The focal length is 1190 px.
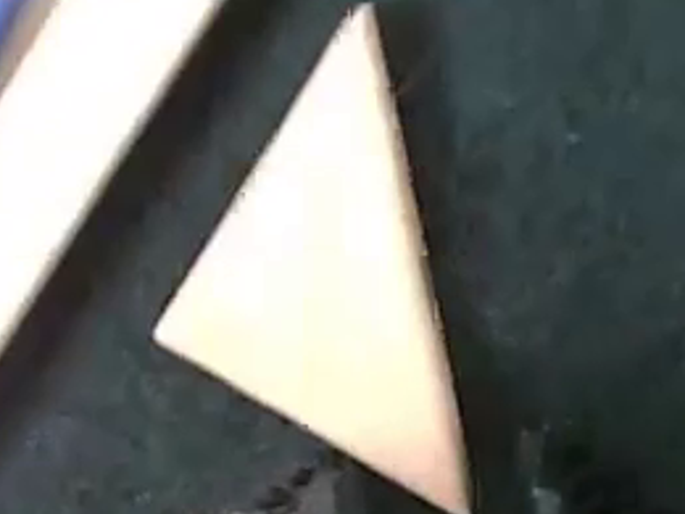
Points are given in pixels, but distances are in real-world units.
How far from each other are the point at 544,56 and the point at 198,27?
0.103 feet

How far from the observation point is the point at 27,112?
0.363 ft

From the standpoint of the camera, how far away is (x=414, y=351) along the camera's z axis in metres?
0.117

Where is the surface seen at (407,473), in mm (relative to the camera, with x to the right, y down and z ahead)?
(6, 22, 120)

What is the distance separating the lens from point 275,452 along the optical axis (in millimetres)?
125

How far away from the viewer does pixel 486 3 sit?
0.110 meters

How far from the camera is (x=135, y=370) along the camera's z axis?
0.402 ft

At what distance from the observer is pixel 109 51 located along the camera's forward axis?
10.8 cm

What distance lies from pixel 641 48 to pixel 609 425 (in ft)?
0.126

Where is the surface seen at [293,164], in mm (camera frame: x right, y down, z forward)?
(-4, -9, 113)

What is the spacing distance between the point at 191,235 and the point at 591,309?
0.040 meters

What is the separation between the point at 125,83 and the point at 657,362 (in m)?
0.058

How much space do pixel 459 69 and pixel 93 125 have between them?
3.3cm

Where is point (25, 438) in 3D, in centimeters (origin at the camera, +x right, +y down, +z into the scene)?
(-3.2, 1.9, 12.6)

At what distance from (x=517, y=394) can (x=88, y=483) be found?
4.6cm

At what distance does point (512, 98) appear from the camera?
0.113 meters

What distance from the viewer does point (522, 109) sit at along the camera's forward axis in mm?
113

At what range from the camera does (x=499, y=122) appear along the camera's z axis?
0.372ft
